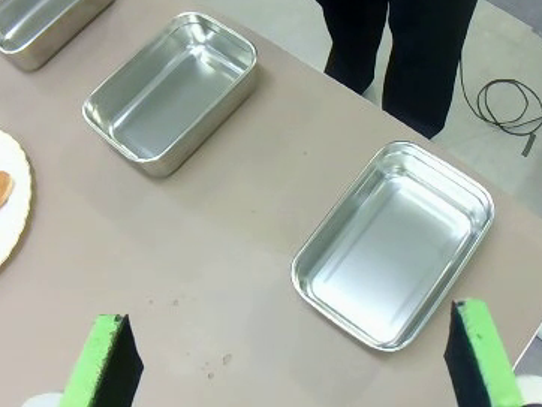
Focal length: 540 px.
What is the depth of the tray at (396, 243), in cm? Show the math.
Actual size: about 13.7 cm
Opposite edges: (337, 203), (451, 286)
Size in the image = sqrt((451 - 337)^2 + (286 - 203)^2) = 141 px
Distance = focal length * actual size / size in the image = 540 * 13.7 / 141 = 52.5 cm
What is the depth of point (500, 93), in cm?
162.6
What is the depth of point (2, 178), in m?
0.580
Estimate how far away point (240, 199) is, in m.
0.566
